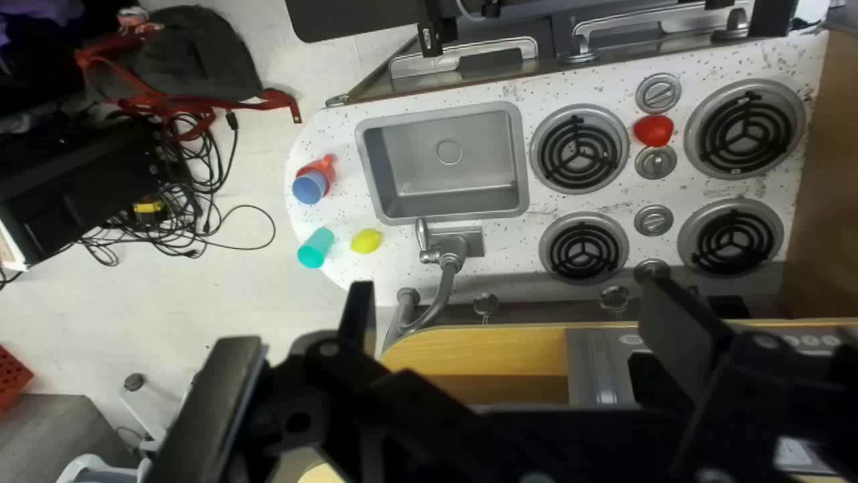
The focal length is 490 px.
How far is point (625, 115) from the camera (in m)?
0.654
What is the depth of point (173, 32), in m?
1.061
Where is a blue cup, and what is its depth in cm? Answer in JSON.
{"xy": [314, 249], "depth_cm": 80.4}
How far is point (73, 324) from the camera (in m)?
2.027
